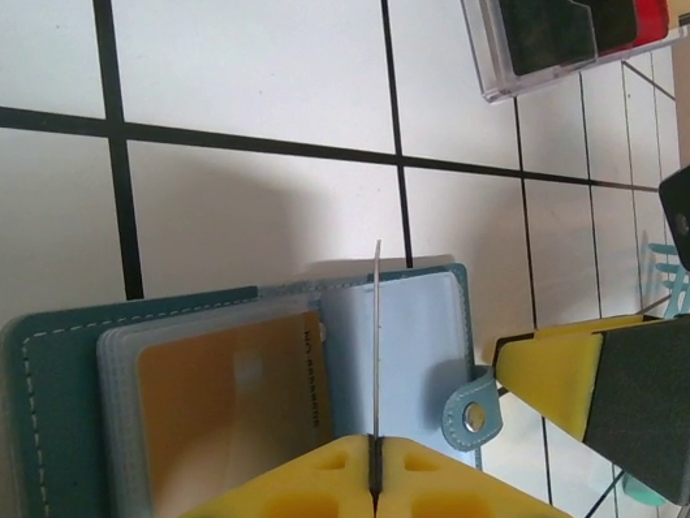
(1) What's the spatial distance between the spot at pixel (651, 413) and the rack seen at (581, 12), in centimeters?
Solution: 15.9cm
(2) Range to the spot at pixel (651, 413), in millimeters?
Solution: 154mm
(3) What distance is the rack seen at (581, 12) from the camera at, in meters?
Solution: 0.209m
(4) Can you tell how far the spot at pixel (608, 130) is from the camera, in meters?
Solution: 0.364m
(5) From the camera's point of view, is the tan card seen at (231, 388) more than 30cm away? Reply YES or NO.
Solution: NO
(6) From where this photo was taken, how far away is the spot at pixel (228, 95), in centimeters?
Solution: 13.6cm
